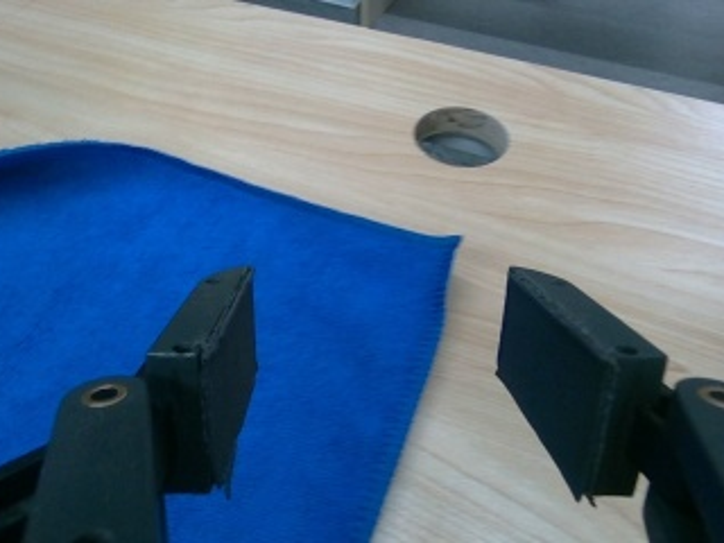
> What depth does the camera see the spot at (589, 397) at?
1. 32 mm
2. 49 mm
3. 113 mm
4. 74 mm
4. 74 mm
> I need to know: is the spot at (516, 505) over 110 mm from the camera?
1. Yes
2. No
1. Yes
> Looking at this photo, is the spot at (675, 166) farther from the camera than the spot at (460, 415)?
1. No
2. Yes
2. Yes
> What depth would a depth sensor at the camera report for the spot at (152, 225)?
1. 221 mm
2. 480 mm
1. 221 mm
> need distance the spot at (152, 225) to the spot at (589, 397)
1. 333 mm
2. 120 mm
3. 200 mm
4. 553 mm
3. 200 mm
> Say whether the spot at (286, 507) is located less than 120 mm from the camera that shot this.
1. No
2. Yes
1. No
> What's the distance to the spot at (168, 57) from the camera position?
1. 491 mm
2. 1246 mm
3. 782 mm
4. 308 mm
4. 308 mm
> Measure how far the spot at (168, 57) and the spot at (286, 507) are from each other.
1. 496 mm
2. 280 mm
2. 280 mm
